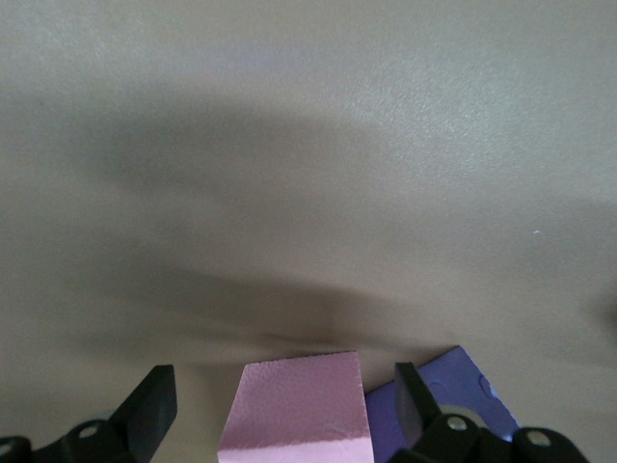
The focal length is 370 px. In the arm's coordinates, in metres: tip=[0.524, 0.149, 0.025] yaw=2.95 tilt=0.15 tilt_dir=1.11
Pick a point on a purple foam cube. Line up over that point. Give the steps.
Purple foam cube: at (299, 409)
Spot straight below the gripper: (291, 333)
Gap right in the image: about 0.007 m
Gap up in the image: about -0.014 m
Image right, in the arm's axes = (cos(yaw), sin(yaw)) = (cos(2.95), sin(2.95)) = (-0.982, 0.190)
Image up, in the arm's axes = (-sin(yaw), cos(yaw)) = (-0.190, -0.982)
Move = gap right * image right + gap up * image up = 0.007 * (-0.982, 0.190) + (-0.014) * (-0.190, -0.982) = (-0.004, 0.015) m
New position = tip + move = (0.524, 0.149) + (-0.004, 0.015) = (0.520, 0.164) m
Length of the move = sqrt((-0.004)^2 + 0.015^2) = 0.016 m
Lined up before the move (within 0.02 m)? 0.016 < 0.02, so yes
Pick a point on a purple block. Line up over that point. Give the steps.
Purple block: at (457, 383)
Spot straight below the gripper: (291, 333)
Gap right in the image: about 0.079 m
Gap up in the image: about -0.012 m
Image right, in the arm's axes = (cos(yaw), sin(yaw)) = (cos(2.95), sin(2.95)) = (-0.982, 0.190)
Image up, in the arm's axes = (-sin(yaw), cos(yaw)) = (-0.190, -0.982)
Move = gap right * image right + gap up * image up = 0.079 * (-0.982, 0.190) + (-0.012) * (-0.190, -0.982) = (-0.075, 0.027) m
New position = tip + move = (0.524, 0.149) + (-0.075, 0.027) = (0.449, 0.176) m
Length of the move = sqrt((-0.075)^2 + 0.027^2) = 0.080 m
Lined up before the move (within 0.02 m)? 0.080 >= 0.02, so no
